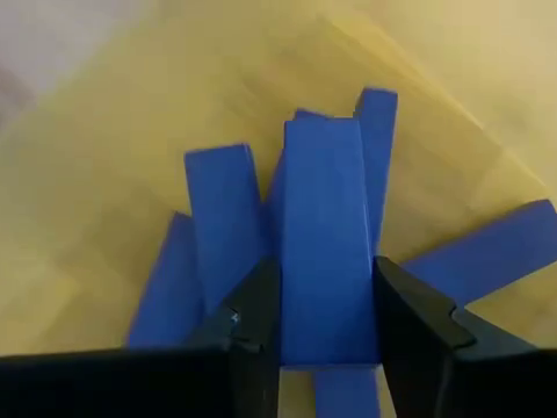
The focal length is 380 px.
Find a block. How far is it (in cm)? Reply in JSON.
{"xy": [231, 236], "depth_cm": 13.1}
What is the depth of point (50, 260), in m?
0.168
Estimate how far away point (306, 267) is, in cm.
10.0
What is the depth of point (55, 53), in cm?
18.0
